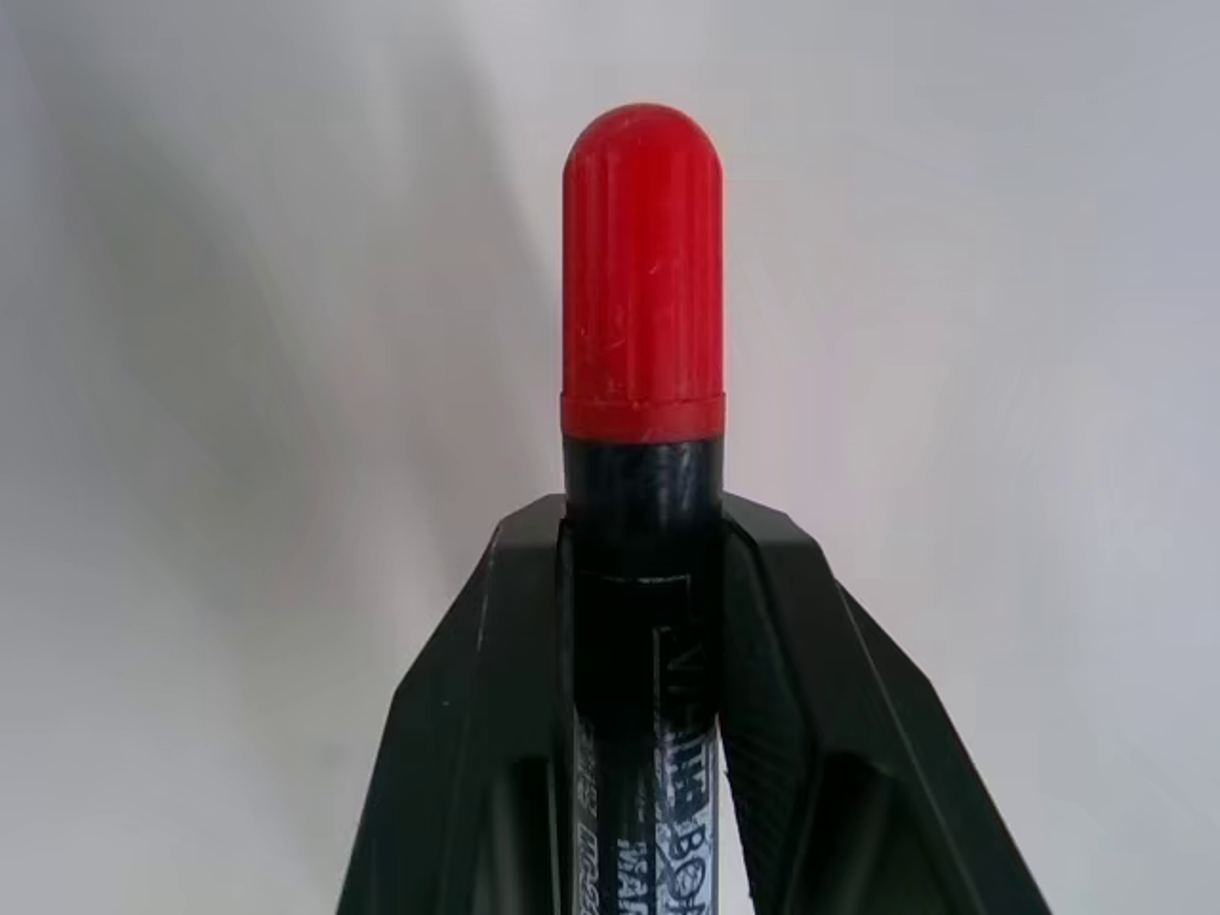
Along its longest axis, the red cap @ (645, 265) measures 1.3 inches.
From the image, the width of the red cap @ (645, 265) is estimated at 0.6 inches.
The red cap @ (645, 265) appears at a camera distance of 2.9 inches.
